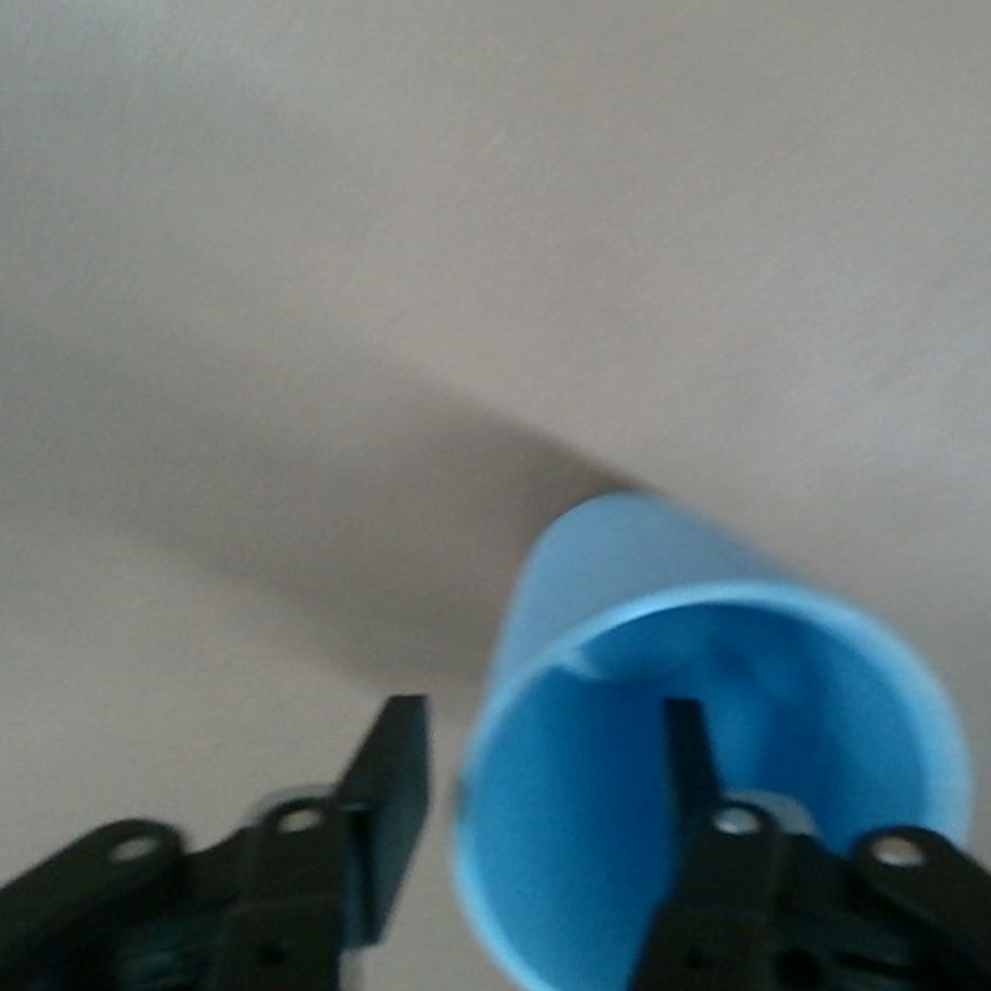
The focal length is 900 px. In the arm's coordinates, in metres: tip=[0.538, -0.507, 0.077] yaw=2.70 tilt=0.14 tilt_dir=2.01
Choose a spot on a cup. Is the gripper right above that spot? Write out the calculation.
Cup: pixel (776, 678)
Spot straight below the gripper: (534, 722)
Error right in the picture: about 0.059 m
Error up in the picture: about -0.004 m
Picture right, in the arm's axes = (cos(yaw), sin(yaw)) = (cos(2.70), sin(2.70)) = (-0.904, 0.427)
Picture up, in the arm's axes = (-sin(yaw), cos(yaw)) = (-0.427, -0.904)
Move = error right * picture right + error up * picture up = 0.059 * (-0.904, 0.427) + (-0.004) * (-0.427, -0.904) = (-0.052, 0.029) m
New position = tip + move = (0.538, -0.507) + (-0.052, 0.029) = (0.486, -0.478) m
Length of the move = sqrt((-0.052)^2 + 0.029^2) = 0.060 m
Lined up (within 0.02 m)? 0.060 >= 0.02, so no
